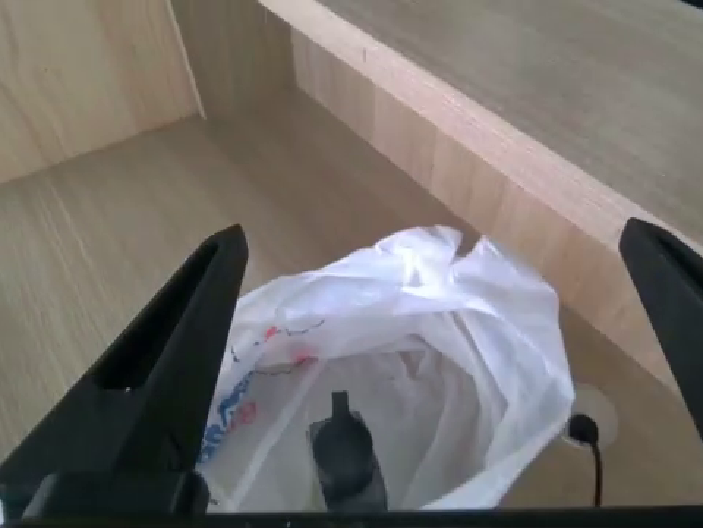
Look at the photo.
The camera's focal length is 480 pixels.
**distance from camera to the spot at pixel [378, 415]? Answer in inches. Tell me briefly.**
That's 14.6 inches.

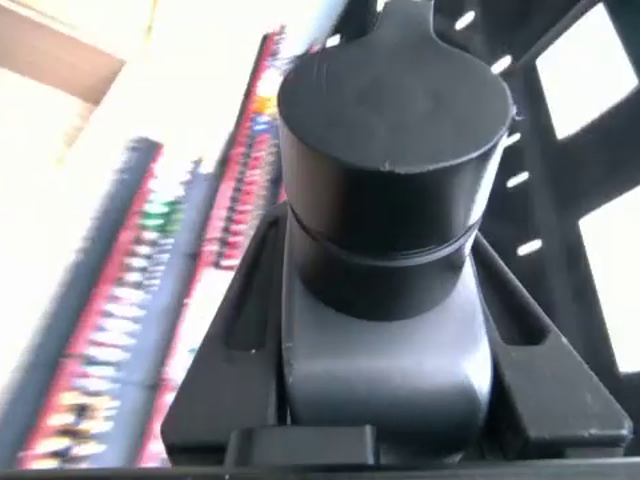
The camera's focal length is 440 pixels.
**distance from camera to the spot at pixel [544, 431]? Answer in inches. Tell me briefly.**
That's 2.7 inches.

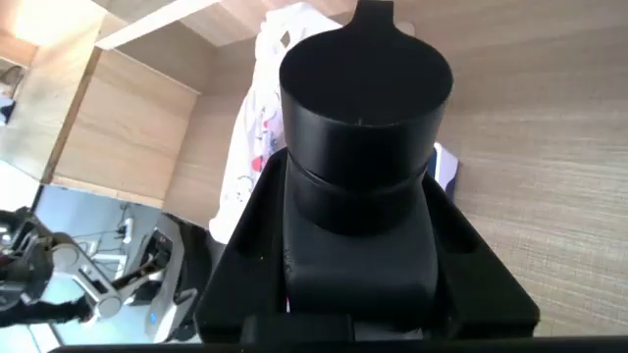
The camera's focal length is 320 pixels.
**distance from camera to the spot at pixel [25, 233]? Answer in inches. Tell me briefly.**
That's 53.7 inches.

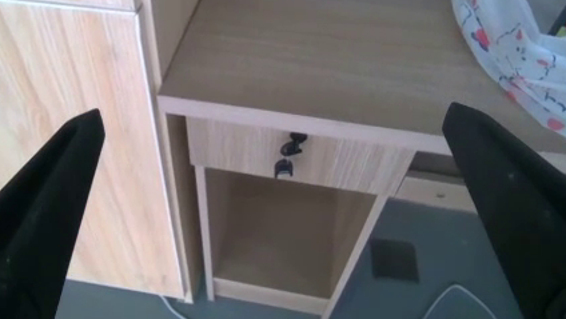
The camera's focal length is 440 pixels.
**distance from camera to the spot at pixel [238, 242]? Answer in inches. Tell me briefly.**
That's 41.0 inches.

